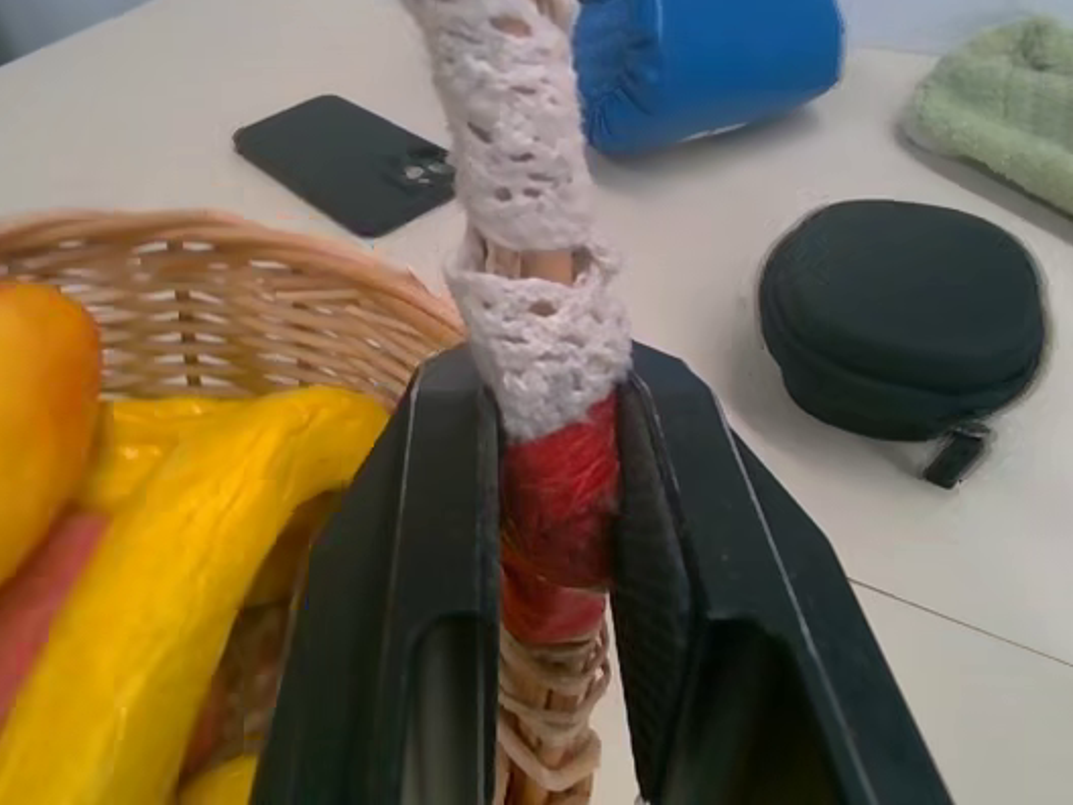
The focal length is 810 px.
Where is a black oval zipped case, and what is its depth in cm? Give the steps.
Location: (901, 320)
Edge pixels: (775, 248), (1026, 390)
Size in the image = √((1026 − 775)² + (390 − 248)²) = 288 px
Actual size ≈ 8.5 cm
Distance from the camera = focal length × actual size / size in the image = 810 × 8.5 / 288 = 23.9 cm
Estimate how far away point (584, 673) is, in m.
0.099
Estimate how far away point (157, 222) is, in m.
0.203
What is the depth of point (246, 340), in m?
0.220
